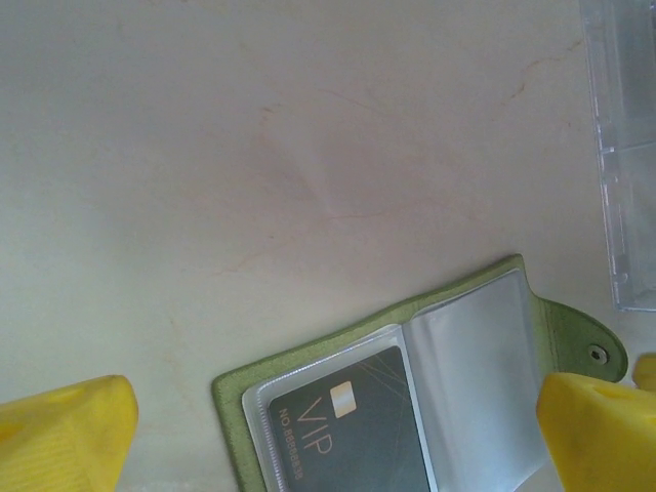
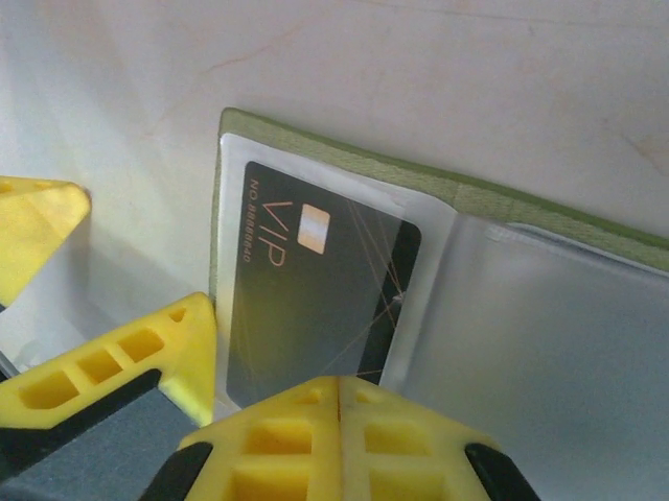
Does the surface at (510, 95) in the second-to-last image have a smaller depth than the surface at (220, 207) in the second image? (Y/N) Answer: N
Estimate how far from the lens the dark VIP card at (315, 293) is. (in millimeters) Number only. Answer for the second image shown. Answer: 120
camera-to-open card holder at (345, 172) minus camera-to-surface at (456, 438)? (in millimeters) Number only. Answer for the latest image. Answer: 42
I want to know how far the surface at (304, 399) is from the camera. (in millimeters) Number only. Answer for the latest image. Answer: 81
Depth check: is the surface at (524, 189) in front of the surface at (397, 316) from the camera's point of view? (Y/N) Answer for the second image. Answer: Y
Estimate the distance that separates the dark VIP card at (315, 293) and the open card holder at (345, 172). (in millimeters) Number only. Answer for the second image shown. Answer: 37
